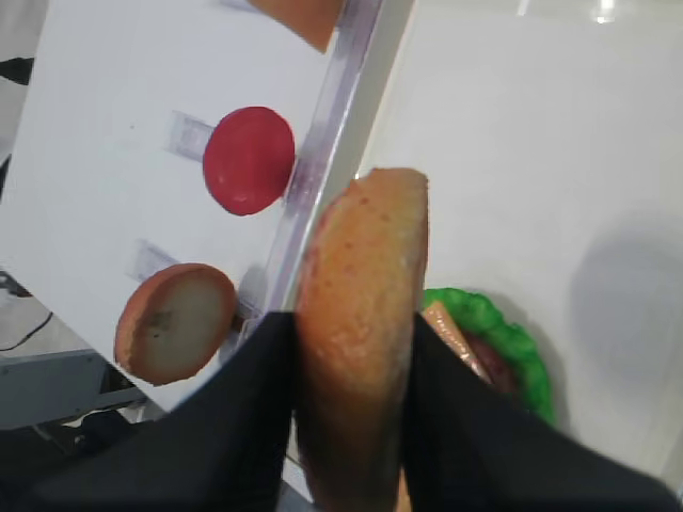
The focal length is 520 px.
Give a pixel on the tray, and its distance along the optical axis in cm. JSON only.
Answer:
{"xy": [502, 160], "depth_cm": 32.6}

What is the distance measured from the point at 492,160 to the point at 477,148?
1.3 centimetres

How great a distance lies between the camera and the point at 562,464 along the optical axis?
0.201ft

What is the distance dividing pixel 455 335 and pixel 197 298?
20.3cm

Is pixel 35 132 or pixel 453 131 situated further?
pixel 35 132

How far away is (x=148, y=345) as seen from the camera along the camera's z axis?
36.9 centimetres

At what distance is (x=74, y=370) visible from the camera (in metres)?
1.060

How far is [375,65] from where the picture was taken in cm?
36.9

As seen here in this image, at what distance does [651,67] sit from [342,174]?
19.8 centimetres

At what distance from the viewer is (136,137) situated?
53.3cm

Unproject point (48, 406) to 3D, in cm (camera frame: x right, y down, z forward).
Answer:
(-57.8, 32.7, 102.6)

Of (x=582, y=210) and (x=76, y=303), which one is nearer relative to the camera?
(x=582, y=210)

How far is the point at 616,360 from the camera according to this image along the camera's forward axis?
0.937 ft

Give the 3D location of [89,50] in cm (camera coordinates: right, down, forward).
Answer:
(-28.3, -20.9, 58.2)

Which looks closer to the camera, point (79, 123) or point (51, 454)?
point (51, 454)

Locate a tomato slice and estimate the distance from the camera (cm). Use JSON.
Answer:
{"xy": [248, 160], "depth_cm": 36.3}

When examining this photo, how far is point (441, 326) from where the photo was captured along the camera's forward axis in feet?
0.941

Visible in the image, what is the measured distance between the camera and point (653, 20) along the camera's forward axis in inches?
11.21

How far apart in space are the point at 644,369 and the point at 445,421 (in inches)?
9.95
